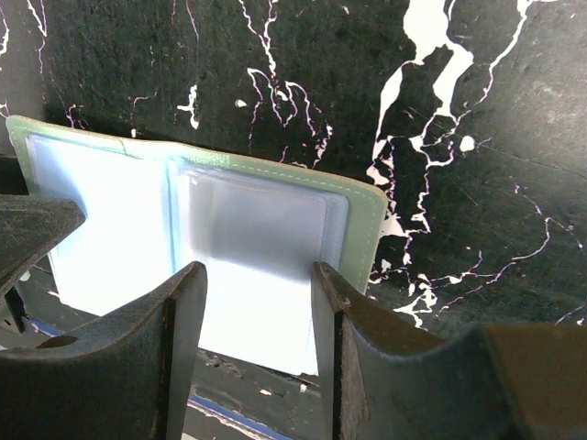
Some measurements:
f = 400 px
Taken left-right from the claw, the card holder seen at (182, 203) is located 2.9 centimeters to the left.
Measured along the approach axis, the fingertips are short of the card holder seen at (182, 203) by 2.5 centimeters.
